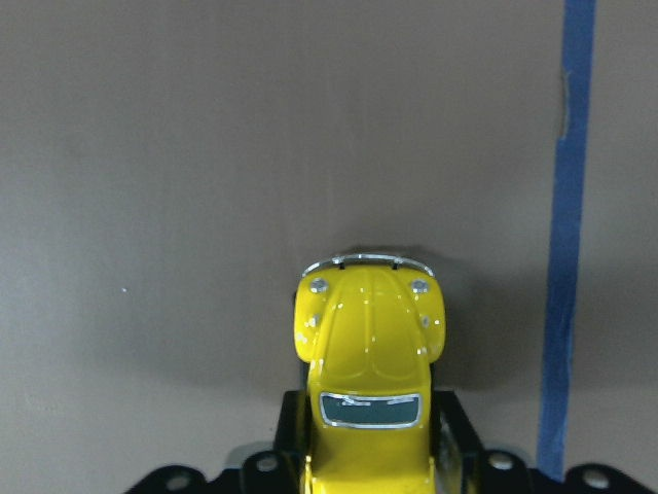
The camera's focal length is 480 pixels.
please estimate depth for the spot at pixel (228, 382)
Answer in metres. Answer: Around 0.173 metres.
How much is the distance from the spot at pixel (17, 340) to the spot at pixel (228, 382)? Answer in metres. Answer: Around 0.078 metres.
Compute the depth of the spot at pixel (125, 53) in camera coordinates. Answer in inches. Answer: Around 6.1 inches.
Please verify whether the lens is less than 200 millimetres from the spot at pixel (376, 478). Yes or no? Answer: Yes.
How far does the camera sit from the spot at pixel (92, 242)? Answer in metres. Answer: Around 0.166 metres.
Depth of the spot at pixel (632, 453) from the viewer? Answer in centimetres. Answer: Around 17.4 centimetres.
